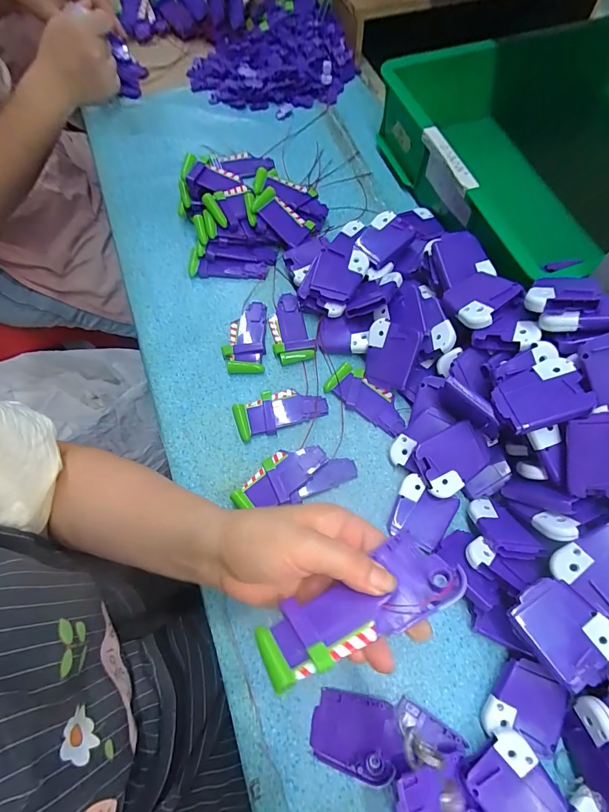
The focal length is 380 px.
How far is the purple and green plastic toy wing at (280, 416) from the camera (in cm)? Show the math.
Edges: (236, 426), (324, 397)
Actual size ≈ 9.2 cm
Size in the image = sqrt((324 - 236)^2 + (426 - 397)^2) = 93 px
Depth = focal length * actual size / size in the image = 380 * 9.2 / 93 = 37.6 cm
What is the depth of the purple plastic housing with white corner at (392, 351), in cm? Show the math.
Edges: (400, 324), (380, 388)
Actual size ≈ 6.6 cm
Size in the image = sqrt((400 - 380)^2 + (388 - 324)^2) = 67 px
Depth = focal length * actual size / size in the image = 380 * 6.6 / 67 = 37.4 cm
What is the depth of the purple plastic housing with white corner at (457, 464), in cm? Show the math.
Edges: (423, 477), (486, 441)
Actual size ≈ 6.3 cm
Size in the image = sqrt((486 - 423)^2 + (477 - 441)^2) = 73 px
Depth = focal length * actual size / size in the image = 380 * 6.3 / 73 = 32.8 cm
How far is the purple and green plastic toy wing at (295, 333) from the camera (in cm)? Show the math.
Edges: (284, 294), (299, 362)
Actual size ≈ 7.7 cm
Size in the image = sqrt((299 - 284)^2 + (362 - 294)^2) = 70 px
Depth = focal length * actual size / size in the image = 380 * 7.7 / 70 = 41.8 cm
